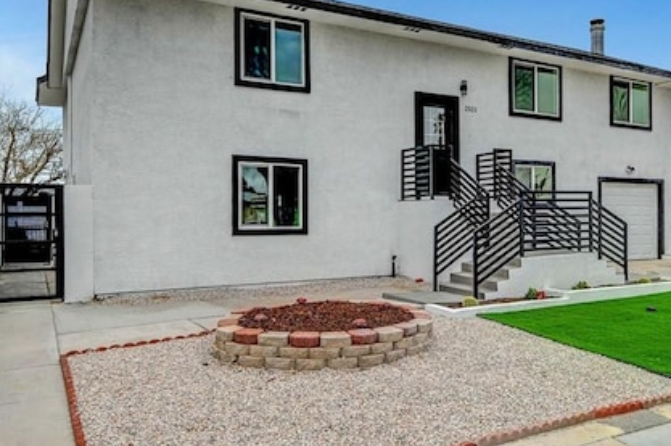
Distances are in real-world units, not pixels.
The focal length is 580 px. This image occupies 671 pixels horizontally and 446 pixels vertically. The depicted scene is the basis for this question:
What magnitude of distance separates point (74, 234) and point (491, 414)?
7.94 meters

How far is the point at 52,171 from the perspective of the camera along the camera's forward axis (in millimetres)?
27882

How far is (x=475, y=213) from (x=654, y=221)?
9.49 metres

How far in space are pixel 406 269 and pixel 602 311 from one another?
15.2 ft

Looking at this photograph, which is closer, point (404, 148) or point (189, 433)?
point (189, 433)

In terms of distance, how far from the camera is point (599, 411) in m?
4.68

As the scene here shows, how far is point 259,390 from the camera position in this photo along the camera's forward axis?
17.6 ft

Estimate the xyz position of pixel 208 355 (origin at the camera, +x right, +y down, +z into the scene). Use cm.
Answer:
(-139, 146, 664)

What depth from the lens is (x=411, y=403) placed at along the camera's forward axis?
4986 millimetres

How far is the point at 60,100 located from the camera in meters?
20.4

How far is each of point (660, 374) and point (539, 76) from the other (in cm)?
1081

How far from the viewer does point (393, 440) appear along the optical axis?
13.8 feet

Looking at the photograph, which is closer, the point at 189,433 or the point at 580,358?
the point at 189,433

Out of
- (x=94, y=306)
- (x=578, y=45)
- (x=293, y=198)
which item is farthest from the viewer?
(x=578, y=45)

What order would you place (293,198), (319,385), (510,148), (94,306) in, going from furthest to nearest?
(510,148), (293,198), (94,306), (319,385)

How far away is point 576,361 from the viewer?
20.3 ft

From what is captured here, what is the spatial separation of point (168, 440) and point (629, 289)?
880 centimetres

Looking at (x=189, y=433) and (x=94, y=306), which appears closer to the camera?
(x=189, y=433)

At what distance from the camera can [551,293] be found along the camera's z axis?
9.72 m

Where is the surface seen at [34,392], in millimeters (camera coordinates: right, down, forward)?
(-2721, 1543, 5654)

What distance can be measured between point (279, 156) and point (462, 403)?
755 cm

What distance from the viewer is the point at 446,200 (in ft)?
39.0

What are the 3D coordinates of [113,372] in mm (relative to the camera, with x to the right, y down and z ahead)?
(-2182, 1488, 6064)
